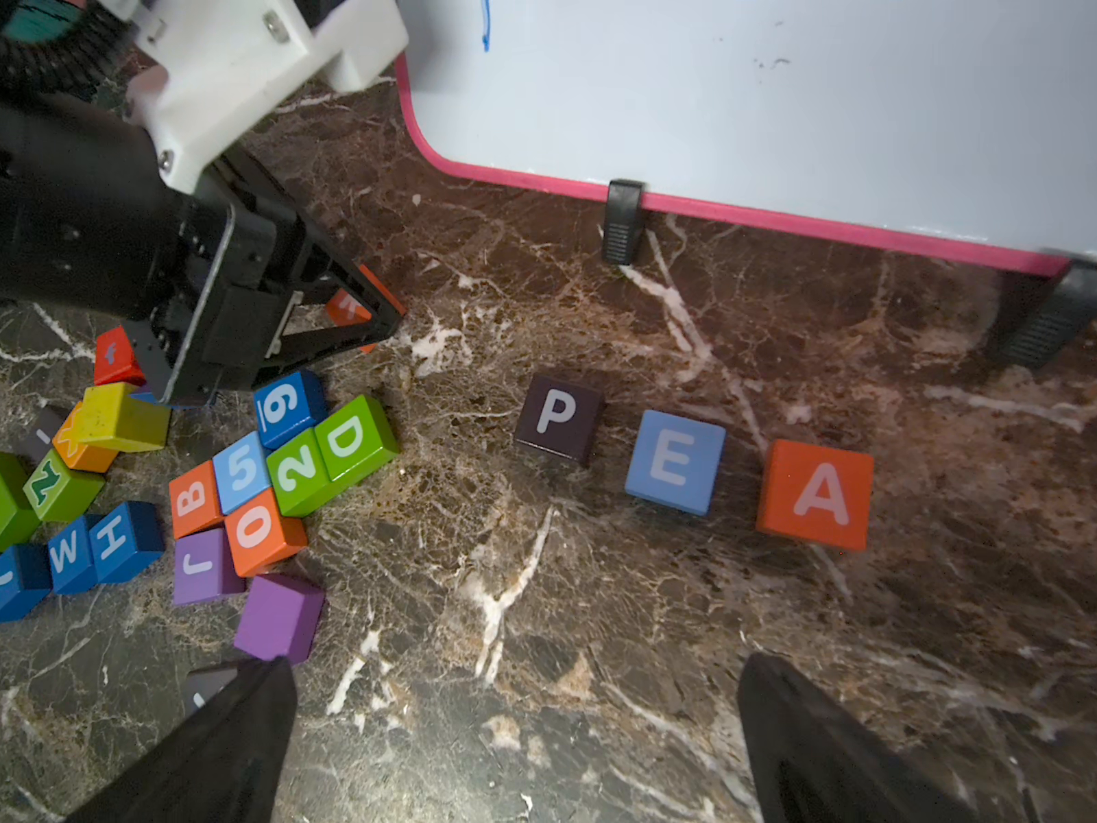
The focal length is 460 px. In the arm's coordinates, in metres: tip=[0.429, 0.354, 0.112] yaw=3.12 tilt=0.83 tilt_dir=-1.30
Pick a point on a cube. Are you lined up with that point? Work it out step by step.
Cube: at (5, 518)
Spot straight below the gripper: (582, 641)
Offset right in the picture ≈ -0.338 m
Offset up in the picture ≈ 0.051 m
Picture right, in the arm's axes = (cos(yaw), sin(yaw)) = (cos(3.12), sin(3.12)) = (-1.000, 0.022)
Picture up, in the arm's axes = (-sin(yaw), cos(yaw)) = (-0.022, -1.000)
Move = offset right × picture right + offset up × picture up = -0.338 × (-1.000, 0.022) + 0.051 × (-0.022, -1.000) = (0.337, -0.058) m
New position = tip + move = (0.429, 0.354) + (0.337, -0.058) = (0.766, 0.296) m
Distance to move = √(0.337² + (-0.058)²) = 0.342 m
Lined up (within 0.02 m)? 0.342 ≥ 0.02, so no
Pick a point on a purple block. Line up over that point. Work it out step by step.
Purple block: at (284, 607)
Spot straight below the gripper: (582, 641)
Offset right in the picture ≈ -0.129 m
Offset up in the picture ≈ 0.009 m
Picture right, in the arm's axes = (cos(yaw), sin(yaw)) = (cos(3.12), sin(3.12)) = (-1.000, 0.022)
Picture up, in the arm's axes = (-sin(yaw), cos(yaw)) = (-0.022, -1.000)
Move = offset right × picture right + offset up × picture up = -0.129 × (-1.000, 0.022) + 0.009 × (-0.022, -1.000) = (0.129, -0.012) m
New position = tip + move = (0.429, 0.354) + (0.129, -0.012) = (0.558, 0.342) m
Distance to move = √(0.129² + (-0.012)²) = 0.130 m
Lined up before the move (within 0.02 m)? 0.130 ≥ 0.02, so no
